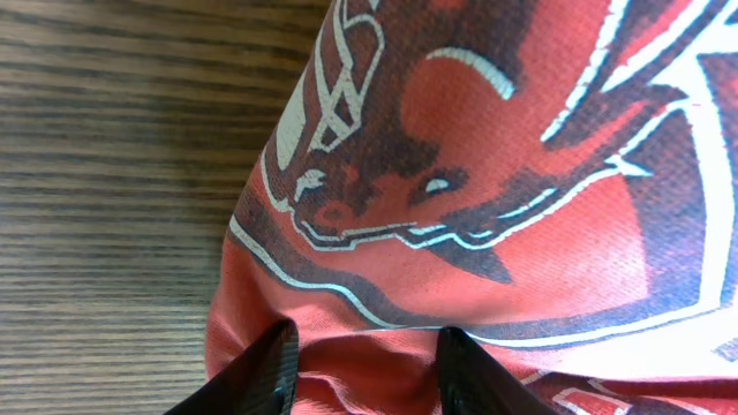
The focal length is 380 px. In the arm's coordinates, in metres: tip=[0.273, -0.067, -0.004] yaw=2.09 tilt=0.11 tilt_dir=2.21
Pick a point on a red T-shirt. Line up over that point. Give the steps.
Red T-shirt: at (490, 190)
Where the gripper would land: (366, 341)
Offset right in the picture ≈ 0.022 m
Offset up in the picture ≈ 0.044 m
Picture right, in the arm's axes = (cos(yaw), sin(yaw)) = (cos(2.09), sin(2.09)) = (-0.496, 0.868)
Picture up, in the arm's axes = (-sin(yaw), cos(yaw)) = (-0.868, -0.496)
Move = offset right × picture right + offset up × picture up = 0.022 × (-0.496, 0.868) + 0.044 × (-0.868, -0.496) = (-0.049, -0.003) m
Target = tip + move = (0.273, -0.067) + (-0.049, -0.003) = (0.224, -0.070) m
Distance to move = √((-0.049)² + (-0.003)²) = 0.049 m
Lined up before moving (within 0.02 m)? 0.049 ≥ 0.02, so no
